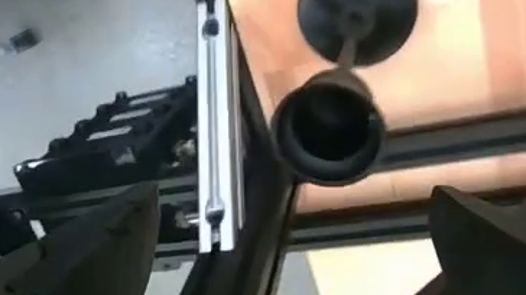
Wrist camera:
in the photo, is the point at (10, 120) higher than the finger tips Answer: Yes.
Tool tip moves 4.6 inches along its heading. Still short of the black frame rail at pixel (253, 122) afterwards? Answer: Yes.
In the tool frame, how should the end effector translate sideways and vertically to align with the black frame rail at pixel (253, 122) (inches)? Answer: 0.4 left, 2.1 down
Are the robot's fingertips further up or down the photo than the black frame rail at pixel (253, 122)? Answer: Down.
